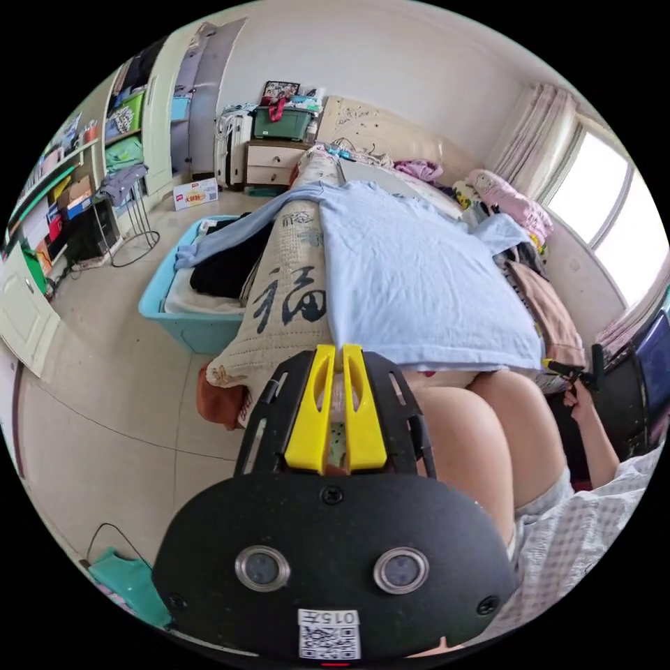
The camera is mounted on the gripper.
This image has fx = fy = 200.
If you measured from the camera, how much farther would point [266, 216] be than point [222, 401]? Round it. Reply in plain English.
Just about 7 in.
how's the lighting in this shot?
Bright daylight, window overexposed
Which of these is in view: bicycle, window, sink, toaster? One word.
Window
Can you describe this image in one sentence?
A fisheye view of a bedroom where a person sits by a bed with a light-blue long-sleeve top spread on it, with a black and yellow gripper in the foreground.
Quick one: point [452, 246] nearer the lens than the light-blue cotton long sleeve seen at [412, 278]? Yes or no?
no
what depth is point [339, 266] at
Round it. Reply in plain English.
That's 10 in.
